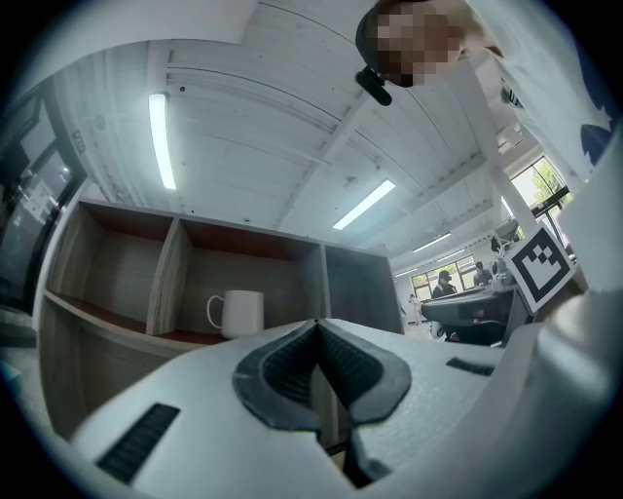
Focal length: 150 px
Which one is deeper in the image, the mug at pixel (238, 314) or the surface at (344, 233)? the surface at (344, 233)
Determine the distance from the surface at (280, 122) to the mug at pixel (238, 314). 187.9 cm
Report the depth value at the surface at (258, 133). 140.3 cm
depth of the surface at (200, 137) 128.5 cm
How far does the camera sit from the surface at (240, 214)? 272.5 cm
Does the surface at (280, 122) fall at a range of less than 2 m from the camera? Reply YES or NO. YES
